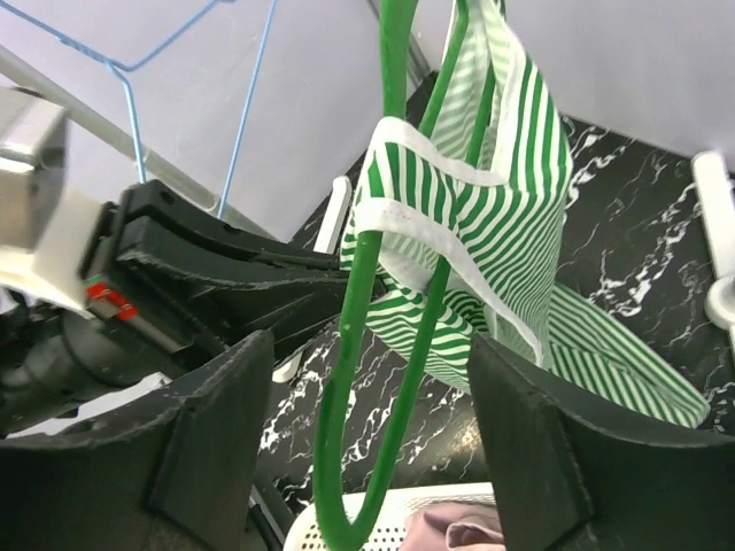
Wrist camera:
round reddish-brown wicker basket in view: no
white basket position in the image: (402, 499)
